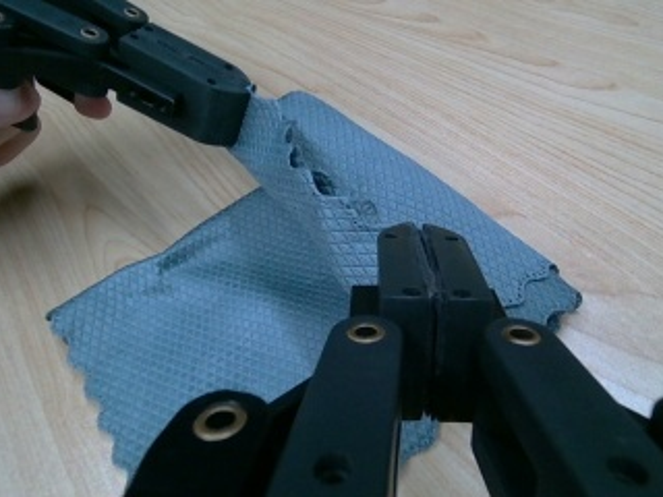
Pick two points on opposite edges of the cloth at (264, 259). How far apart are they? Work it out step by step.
Physical size ≈ 15.6 cm
Edge pixels: (58, 332), (455, 193)
Size in pixels = √((455 - 58)² + (332 - 193)²) = 421 px
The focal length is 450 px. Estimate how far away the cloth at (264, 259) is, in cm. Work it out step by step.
Distance = focal length × physical size / size in pixels = 450 × 15.6 / 421 = 16.7 cm
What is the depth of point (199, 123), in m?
0.15
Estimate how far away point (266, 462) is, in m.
0.05
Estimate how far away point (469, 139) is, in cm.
20.9
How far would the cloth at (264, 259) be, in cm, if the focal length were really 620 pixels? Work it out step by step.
Distance = focal length × physical size / size in pixels = 620 × 15.6 / 421 = 23.0 cm
